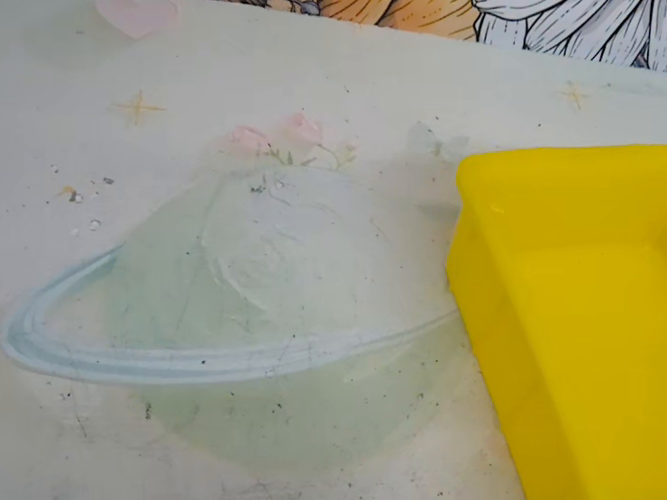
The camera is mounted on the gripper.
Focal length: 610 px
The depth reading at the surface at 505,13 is fifty-three centimetres.
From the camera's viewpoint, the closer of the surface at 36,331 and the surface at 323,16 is the surface at 36,331.
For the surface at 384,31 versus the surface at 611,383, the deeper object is the surface at 384,31.
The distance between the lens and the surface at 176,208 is thirty-nine centimetres.
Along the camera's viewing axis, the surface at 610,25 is fifty-three centimetres out.
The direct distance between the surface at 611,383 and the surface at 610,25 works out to thirty-four centimetres.
